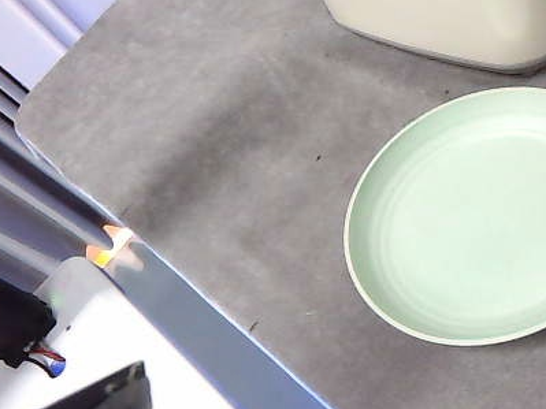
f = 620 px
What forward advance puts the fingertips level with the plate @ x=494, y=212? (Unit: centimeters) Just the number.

29.3

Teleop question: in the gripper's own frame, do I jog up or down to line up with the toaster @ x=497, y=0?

up

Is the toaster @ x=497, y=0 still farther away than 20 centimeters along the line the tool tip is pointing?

yes

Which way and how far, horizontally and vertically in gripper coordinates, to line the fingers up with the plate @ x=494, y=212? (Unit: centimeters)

right: 9.3 and down: 5.2

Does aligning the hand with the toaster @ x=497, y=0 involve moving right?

yes

